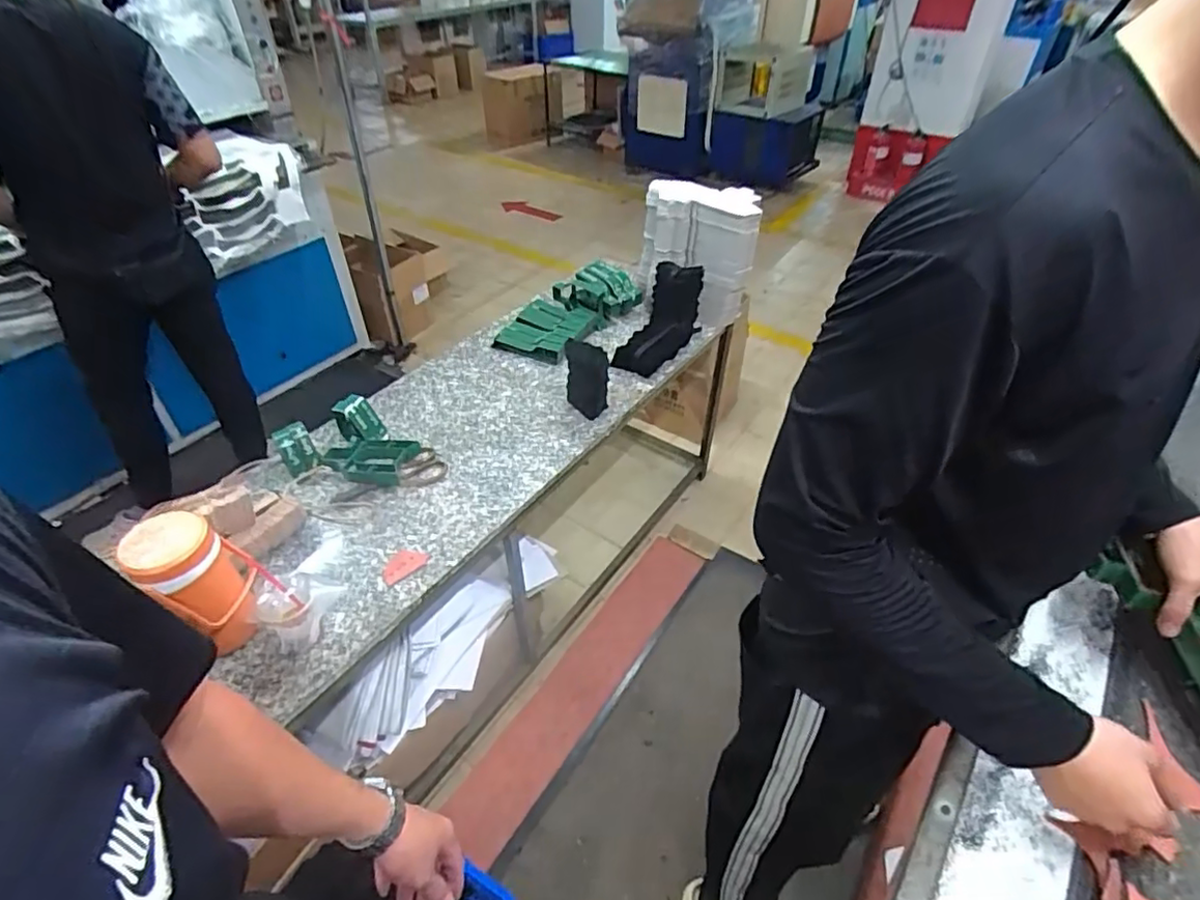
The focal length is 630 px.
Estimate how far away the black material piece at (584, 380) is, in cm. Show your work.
Edges: (586, 341), (590, 420)
Actual size: about 18.4 cm
Size in pixels = sqrt((590 - 586)^2 + (420 - 341)^2) = 79 px
Distance from the camera = focal length * actual size / size in pixels = 630 * 18.4 / 79 = 146.7 cm
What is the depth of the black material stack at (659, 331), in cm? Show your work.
Edges: (692, 266), (638, 375)
Actual size: about 32.6 cm
Size in pixels = sqrt((692 - 638)^2 + (375 - 266)^2) = 122 px
Distance from the camera = focal length * actual size / size in pixels = 630 * 32.6 / 122 = 168.3 cm
